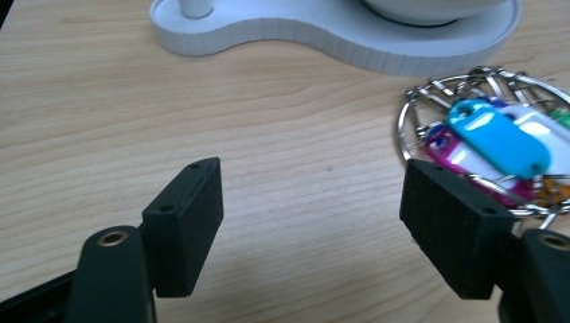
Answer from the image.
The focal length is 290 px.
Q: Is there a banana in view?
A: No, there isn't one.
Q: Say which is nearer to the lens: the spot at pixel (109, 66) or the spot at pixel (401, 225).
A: the spot at pixel (401, 225)
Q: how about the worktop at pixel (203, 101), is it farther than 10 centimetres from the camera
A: yes
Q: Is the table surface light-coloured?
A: Yes, it is.
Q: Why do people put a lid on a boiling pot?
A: A lid keeps the heat in, so the water boils faster.
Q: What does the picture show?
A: A black two-fingered gripper is over a wooden surface, with a metal ring of colourful tags on the right and a pale curved base at the top.
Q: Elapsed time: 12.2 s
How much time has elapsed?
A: 12.2 seconds have elapsed.
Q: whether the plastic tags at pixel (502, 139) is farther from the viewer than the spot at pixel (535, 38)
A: no
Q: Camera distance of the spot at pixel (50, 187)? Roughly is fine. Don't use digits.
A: fourteen centimetres
